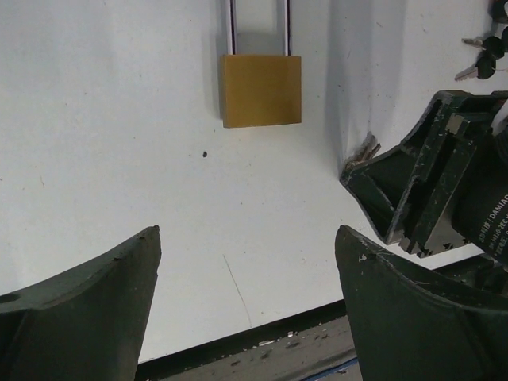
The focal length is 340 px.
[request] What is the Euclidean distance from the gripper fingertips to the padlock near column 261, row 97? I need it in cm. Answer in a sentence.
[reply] The gap between the jaw tips and the padlock near column 261, row 97 is about 10.8cm.
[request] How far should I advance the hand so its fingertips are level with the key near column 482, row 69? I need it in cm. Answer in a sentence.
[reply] The remaining forward travel before the fingers are even with the key near column 482, row 69 is 22.2cm.
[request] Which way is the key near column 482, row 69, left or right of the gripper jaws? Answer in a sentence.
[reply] Relative to the gripper, the key near column 482, row 69 is on the right.
